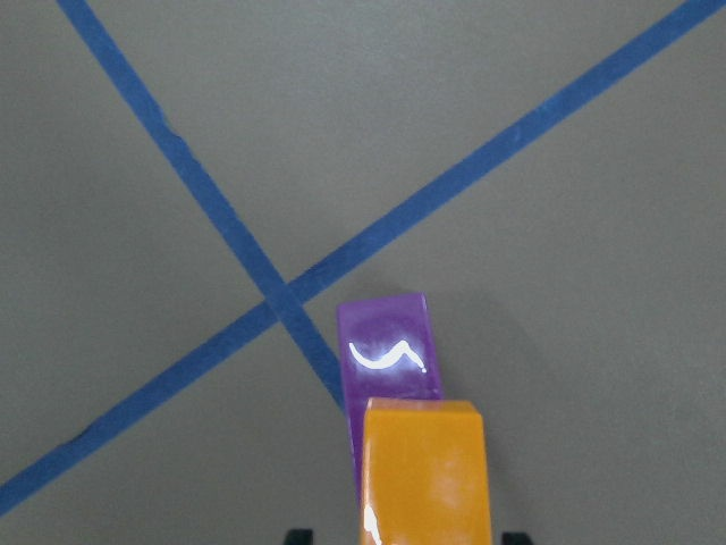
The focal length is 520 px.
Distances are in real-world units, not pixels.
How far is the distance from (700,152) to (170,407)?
224 millimetres

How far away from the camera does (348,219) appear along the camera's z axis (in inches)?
8.03

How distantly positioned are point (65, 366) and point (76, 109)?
10.4cm

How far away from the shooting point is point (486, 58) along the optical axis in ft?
0.670

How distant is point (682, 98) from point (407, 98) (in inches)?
4.07

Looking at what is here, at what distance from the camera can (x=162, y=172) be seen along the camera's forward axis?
210mm

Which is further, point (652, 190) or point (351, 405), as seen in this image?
point (652, 190)

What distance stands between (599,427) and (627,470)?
0.018 meters

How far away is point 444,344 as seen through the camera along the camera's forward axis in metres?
0.198

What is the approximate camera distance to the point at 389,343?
0.575 ft

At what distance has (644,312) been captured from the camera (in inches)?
7.62

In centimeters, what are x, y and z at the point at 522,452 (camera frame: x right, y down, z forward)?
(5.8, 6.7, 19.4)

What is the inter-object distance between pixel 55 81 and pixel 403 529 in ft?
0.709

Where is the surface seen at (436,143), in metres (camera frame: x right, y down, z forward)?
(0.028, -0.049, 0.204)

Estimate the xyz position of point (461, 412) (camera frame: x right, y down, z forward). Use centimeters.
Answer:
(2.6, 3.8, 14.0)

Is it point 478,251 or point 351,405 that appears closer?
point 351,405

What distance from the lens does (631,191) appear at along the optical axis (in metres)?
0.197

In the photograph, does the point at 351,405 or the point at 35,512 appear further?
the point at 35,512

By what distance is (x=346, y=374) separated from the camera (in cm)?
17.5

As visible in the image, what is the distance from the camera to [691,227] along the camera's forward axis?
194 mm

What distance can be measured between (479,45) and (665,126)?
77mm
